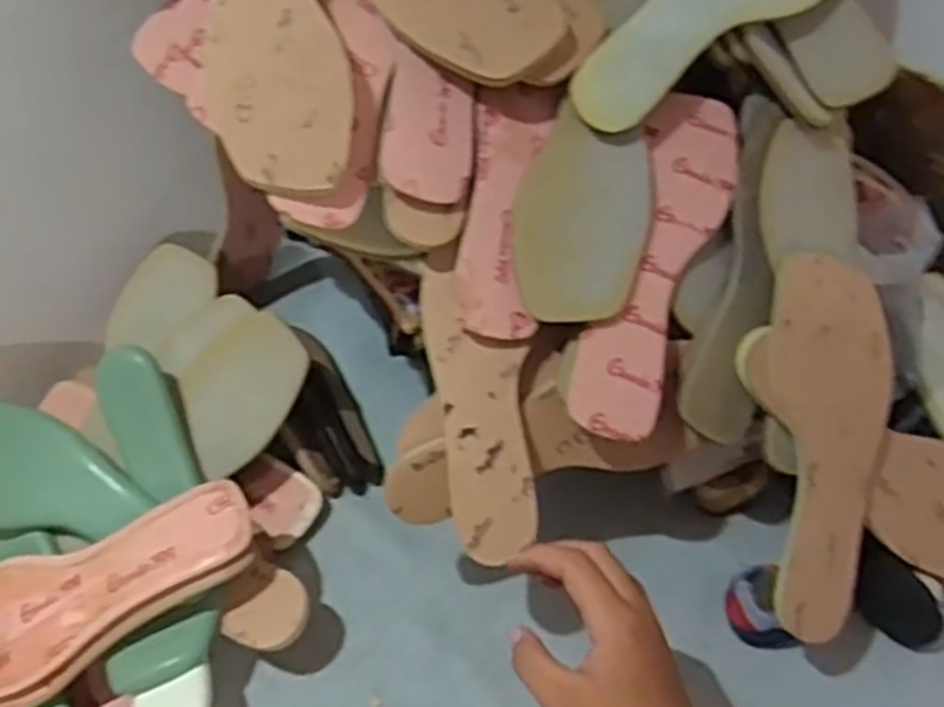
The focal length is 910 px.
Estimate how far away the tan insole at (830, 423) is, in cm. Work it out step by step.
Edges: (828, 254), (828, 640)
Actual span ≈ 25.4 cm
Apparent span = 640 - 254 = 386 px
Depth = focal length * actual span / apparent span = 910 * 25.4 / 386 = 59.9 cm
